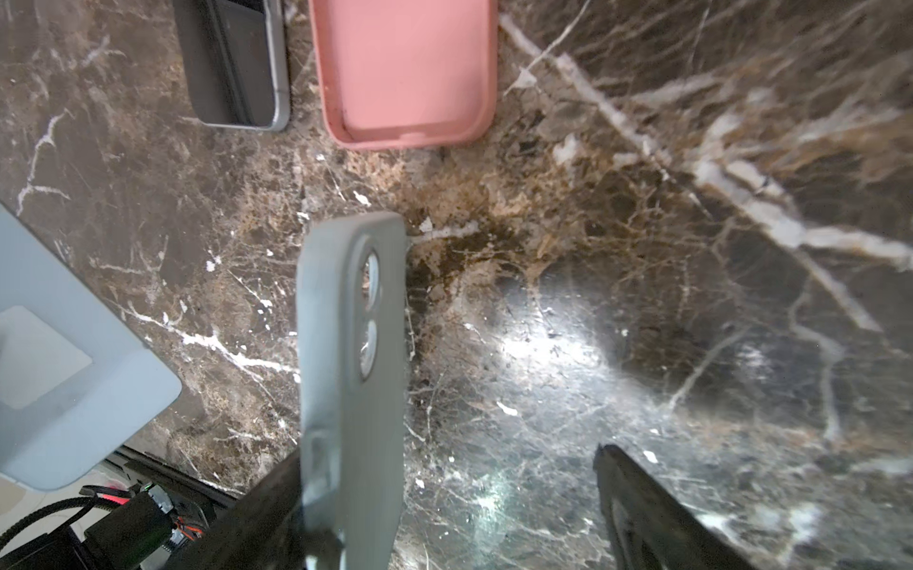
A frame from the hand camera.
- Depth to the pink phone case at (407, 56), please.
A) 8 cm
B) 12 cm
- B)
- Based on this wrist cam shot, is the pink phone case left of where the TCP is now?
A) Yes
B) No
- A)
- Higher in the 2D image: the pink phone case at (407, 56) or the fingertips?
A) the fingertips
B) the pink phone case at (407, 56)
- B)
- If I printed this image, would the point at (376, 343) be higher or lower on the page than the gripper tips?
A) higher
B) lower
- A)
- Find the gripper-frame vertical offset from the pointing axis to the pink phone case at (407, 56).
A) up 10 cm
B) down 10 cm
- A)
